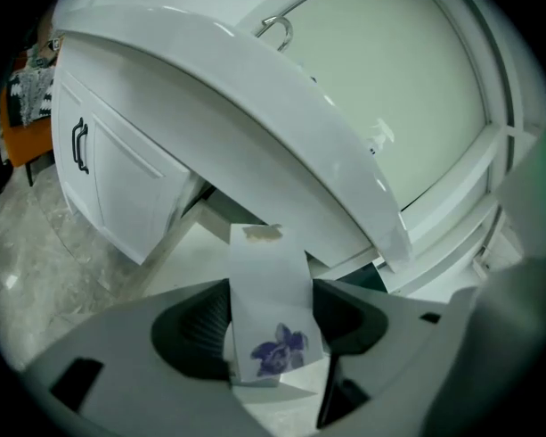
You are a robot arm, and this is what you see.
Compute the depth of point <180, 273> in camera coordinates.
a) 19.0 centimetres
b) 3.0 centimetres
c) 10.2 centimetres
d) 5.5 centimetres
a) 19.0 centimetres

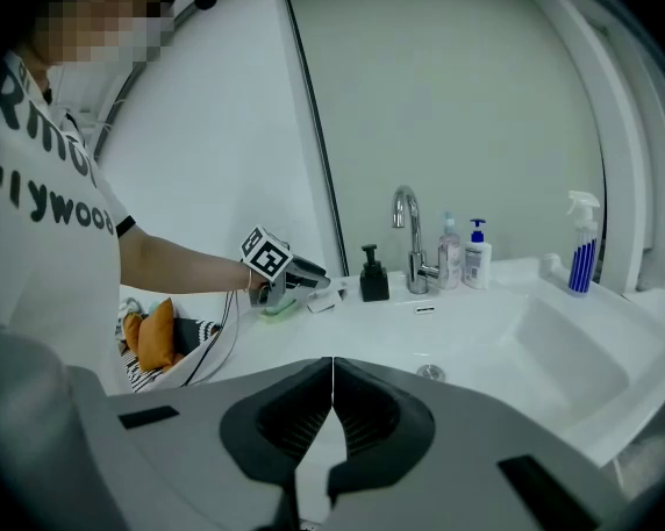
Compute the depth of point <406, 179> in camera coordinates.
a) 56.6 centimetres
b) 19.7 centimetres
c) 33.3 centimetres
a) 56.6 centimetres

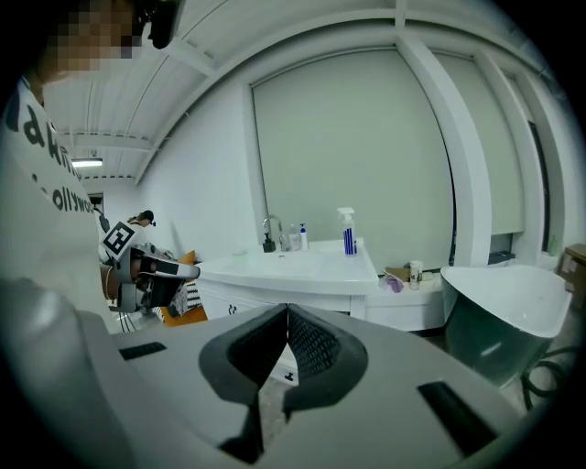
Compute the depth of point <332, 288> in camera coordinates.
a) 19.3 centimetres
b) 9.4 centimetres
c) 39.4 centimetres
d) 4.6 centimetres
c) 39.4 centimetres

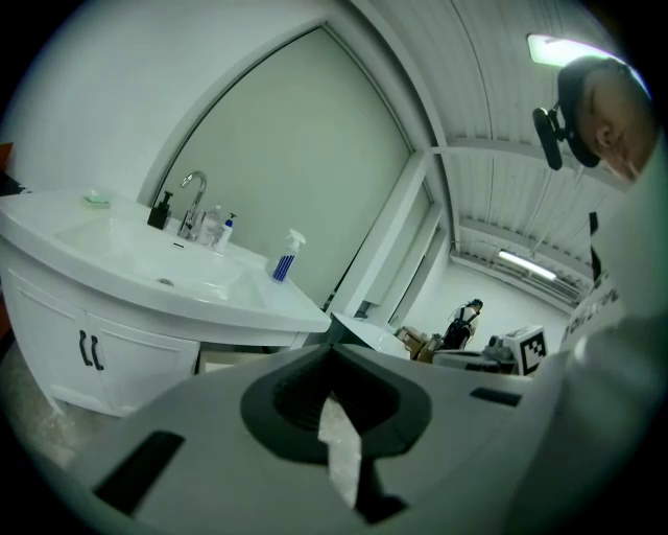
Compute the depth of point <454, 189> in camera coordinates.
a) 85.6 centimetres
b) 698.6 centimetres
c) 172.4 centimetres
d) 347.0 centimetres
c) 172.4 centimetres

